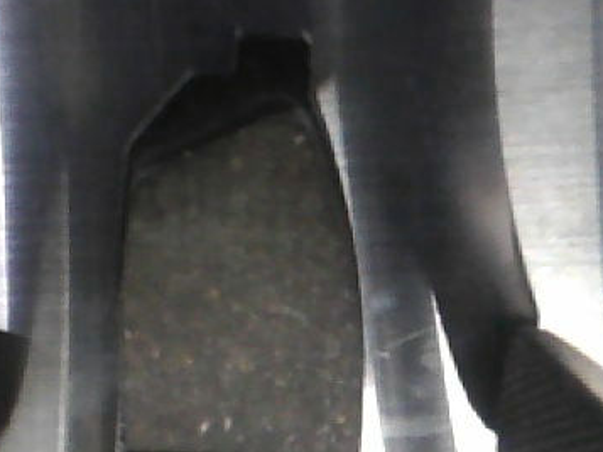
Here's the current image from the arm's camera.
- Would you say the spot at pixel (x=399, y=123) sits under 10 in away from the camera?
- yes
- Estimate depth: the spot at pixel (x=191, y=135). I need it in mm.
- It's 111 mm away.
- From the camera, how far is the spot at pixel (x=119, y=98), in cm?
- 12.2 cm from the camera.
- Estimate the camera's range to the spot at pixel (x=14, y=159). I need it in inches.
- About 4.9 in from the camera.
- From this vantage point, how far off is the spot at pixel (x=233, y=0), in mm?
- The depth is 118 mm.
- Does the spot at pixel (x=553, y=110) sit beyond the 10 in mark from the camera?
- no
